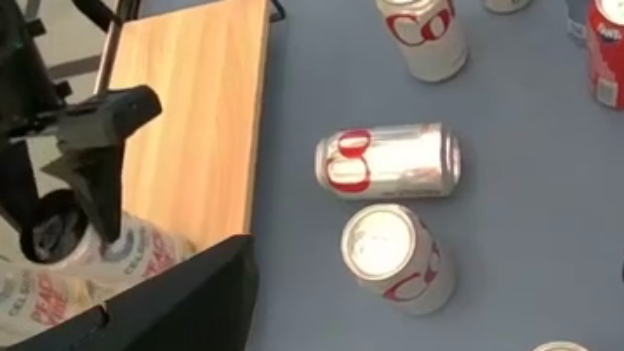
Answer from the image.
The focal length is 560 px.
Which is the far one, the spot at [141, 242] or the spot at [145, 178]? Tell me briefly.
The spot at [145, 178] lies farther out.

Which is the far one, the spot at [136, 47] or the spot at [586, 89]? Tell me briefly.
The spot at [136, 47] lies farther out.

I'd like the distance from the camera to the spot at [341, 277]. Tell me briefly.
52.6 centimeters.

How far is the spot at [395, 150] from me, looking through this camera? Tell me briefly.
I'd estimate 48.2 centimeters.

I'd like the distance from the camera to the spot at [454, 193]. Tell me briefly.
Estimated at 51.4 centimeters.

